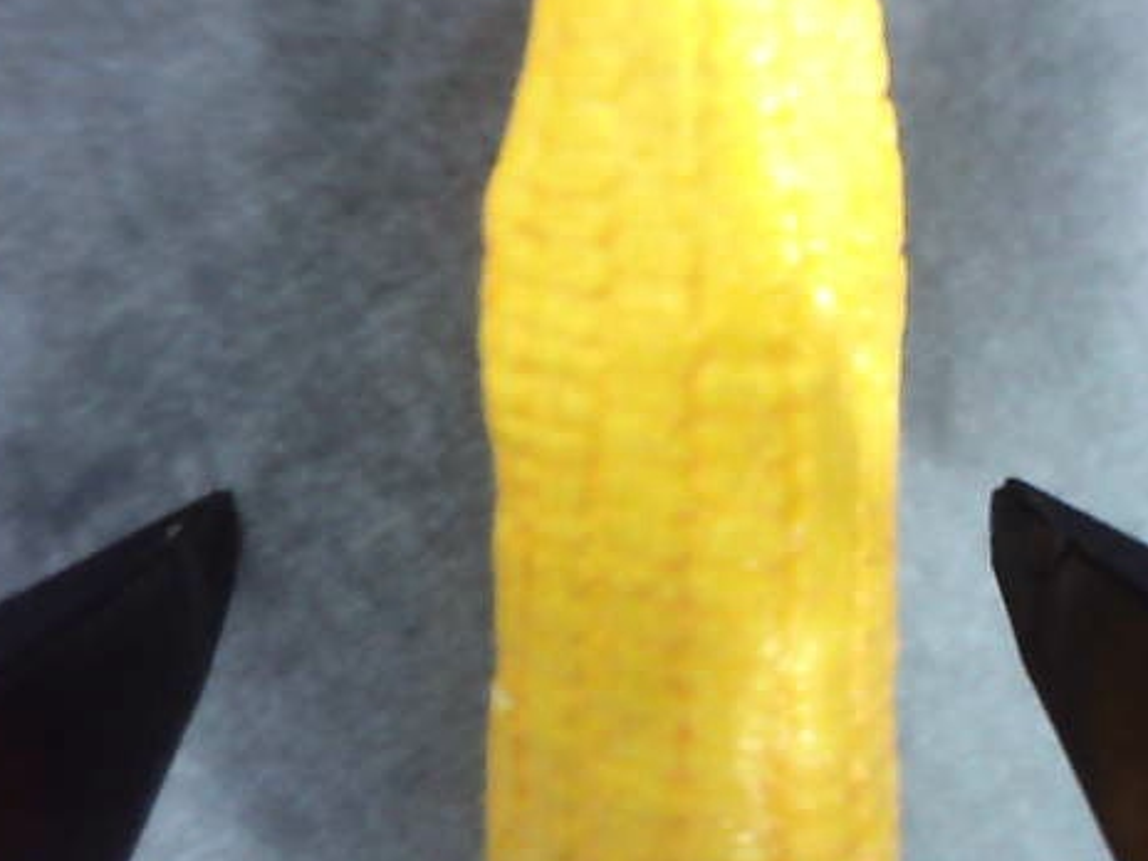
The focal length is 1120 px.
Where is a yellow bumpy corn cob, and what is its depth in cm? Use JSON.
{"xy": [693, 275], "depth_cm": 10.2}
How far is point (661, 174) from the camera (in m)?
0.102
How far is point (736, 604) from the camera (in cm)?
10.4
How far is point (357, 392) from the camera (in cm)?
15.0
